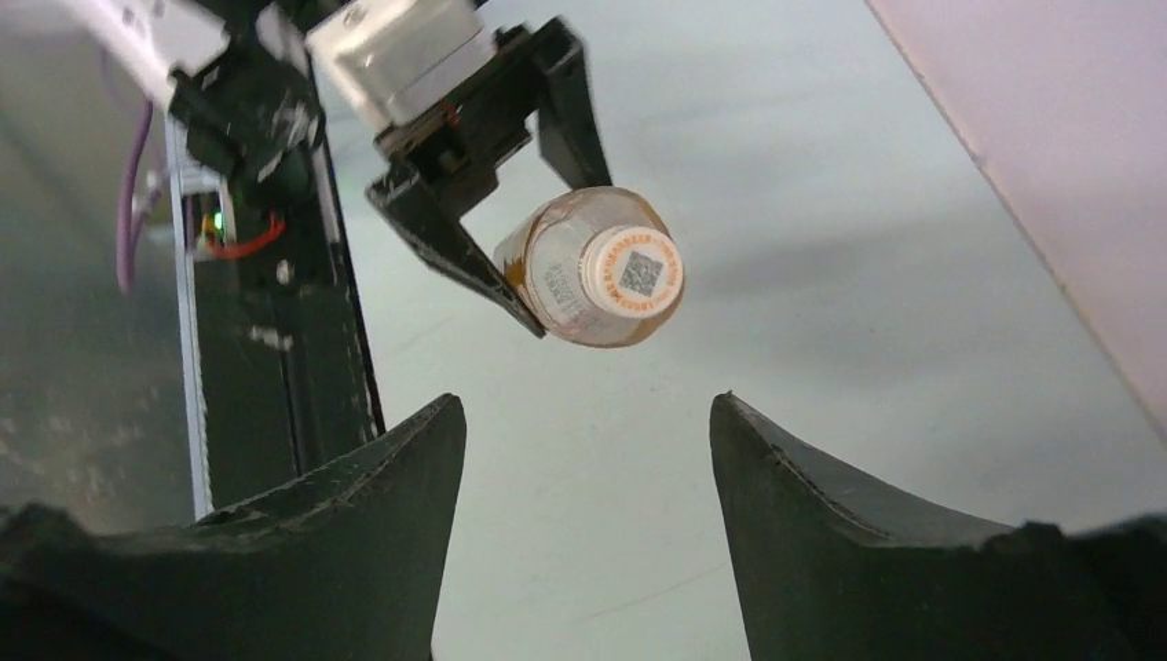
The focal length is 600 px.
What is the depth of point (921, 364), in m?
0.567
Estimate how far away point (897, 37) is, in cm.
77.6
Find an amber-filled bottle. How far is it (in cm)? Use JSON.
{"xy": [589, 258], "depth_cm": 18.9}
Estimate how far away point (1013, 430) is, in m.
0.554
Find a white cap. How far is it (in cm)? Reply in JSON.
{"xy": [629, 265], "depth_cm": 18.7}
